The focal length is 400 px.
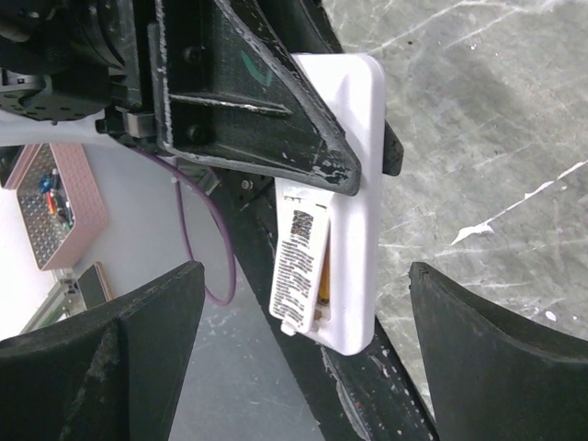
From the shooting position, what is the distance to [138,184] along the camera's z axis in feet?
2.003

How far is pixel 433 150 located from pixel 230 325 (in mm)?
319

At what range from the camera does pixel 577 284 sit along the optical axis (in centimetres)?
27.7

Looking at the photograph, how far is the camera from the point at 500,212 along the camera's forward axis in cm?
30.7

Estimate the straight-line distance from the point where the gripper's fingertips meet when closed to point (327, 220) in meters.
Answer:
0.021

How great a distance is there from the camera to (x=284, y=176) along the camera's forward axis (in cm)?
15.1

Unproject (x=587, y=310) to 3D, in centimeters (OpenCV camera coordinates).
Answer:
(21.3, 6.5, 27.3)

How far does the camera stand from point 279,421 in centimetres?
45.6

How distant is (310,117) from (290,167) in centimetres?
2.2

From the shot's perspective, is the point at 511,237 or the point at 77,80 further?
the point at 511,237

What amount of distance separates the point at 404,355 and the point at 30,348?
34.1cm

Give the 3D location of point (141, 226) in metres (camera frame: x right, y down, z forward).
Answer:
(-0.226, 0.009, 0.611)

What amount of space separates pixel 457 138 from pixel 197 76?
24.2cm

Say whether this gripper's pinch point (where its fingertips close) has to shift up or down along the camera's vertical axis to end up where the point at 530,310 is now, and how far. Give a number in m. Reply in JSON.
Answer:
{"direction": "down", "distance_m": 0.052}

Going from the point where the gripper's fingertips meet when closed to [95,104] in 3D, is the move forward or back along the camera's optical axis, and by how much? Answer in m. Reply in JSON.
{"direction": "forward", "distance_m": 0.113}

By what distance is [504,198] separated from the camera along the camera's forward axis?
30.5 cm

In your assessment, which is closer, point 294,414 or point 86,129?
point 86,129

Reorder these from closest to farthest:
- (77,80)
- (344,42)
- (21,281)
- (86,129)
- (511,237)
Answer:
(77,80)
(511,237)
(86,129)
(344,42)
(21,281)

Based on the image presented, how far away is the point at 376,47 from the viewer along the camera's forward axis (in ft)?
1.206

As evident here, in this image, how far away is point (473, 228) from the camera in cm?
32.0

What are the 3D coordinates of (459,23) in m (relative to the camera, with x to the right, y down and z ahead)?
(0.138, -0.164, 0.320)

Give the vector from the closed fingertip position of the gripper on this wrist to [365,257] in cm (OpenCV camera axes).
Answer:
(2.5, -0.3, 1.2)

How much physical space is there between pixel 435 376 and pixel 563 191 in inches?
9.46

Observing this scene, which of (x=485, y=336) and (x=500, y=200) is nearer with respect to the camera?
(x=485, y=336)

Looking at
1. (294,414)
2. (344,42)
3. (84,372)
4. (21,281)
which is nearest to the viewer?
(84,372)

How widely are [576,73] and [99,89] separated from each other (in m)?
0.328

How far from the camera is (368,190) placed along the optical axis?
150 mm
